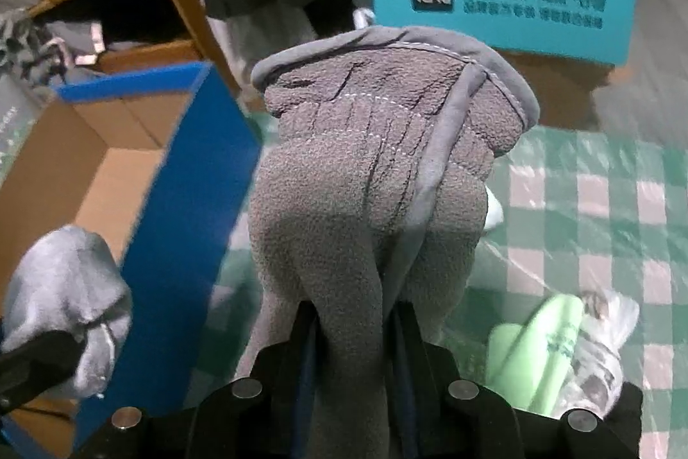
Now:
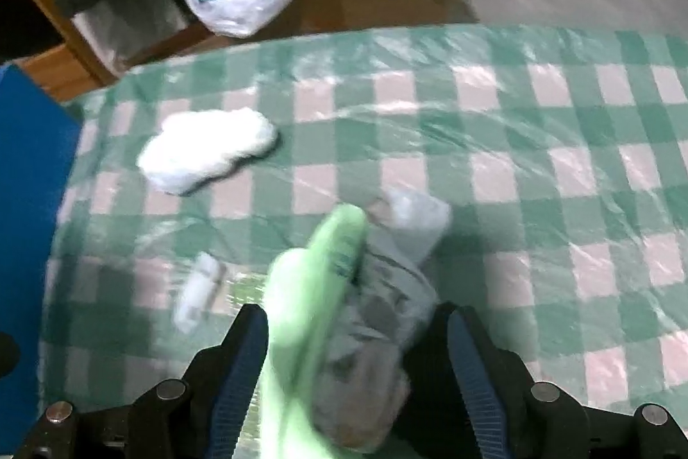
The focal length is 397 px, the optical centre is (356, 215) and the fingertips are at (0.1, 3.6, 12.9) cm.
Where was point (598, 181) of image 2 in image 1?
out of view
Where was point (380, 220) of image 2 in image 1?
[598, 313]
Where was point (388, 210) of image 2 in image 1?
[605, 306]
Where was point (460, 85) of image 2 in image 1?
[641, 198]
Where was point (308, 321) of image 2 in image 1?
[533, 390]
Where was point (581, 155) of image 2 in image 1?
out of view
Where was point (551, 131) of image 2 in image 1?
out of view
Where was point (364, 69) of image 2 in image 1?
[569, 167]
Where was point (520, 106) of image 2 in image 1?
[680, 224]
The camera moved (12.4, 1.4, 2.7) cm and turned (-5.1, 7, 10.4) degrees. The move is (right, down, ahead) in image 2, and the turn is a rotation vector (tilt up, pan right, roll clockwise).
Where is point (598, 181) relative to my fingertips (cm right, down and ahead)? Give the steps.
Match in image 1: out of view, so can't triangulate
Depth ≈ 23.9 cm
Right of the camera ≈ 16.9 cm
Down from the camera ≈ -2.4 cm
Offset = (right, down, depth) - fingertips = (16.9, -2.4, 23.9) - (0.1, 3.6, 12.9) = (16.8, -6.0, 11.0) cm
Between the fingers? no
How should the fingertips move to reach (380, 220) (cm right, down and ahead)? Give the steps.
Match in image 1: (598, 313)
Lens distortion: too large to triangulate
Depth ≈ 21.2 cm
Right of the camera = (x - centre x) × depth / focal length = (380 - 356) × 21.2 / 397 = 1.3 cm
Down from the camera = (y - centre y) × depth / focal length = (220 - 215) × 21.2 / 397 = 0.3 cm
Offset = (right, down, depth) - fingertips = (1.3, 0.3, 21.2) - (0.1, 3.6, 12.9) = (1.2, -3.3, 8.3) cm
Between the fingers? no
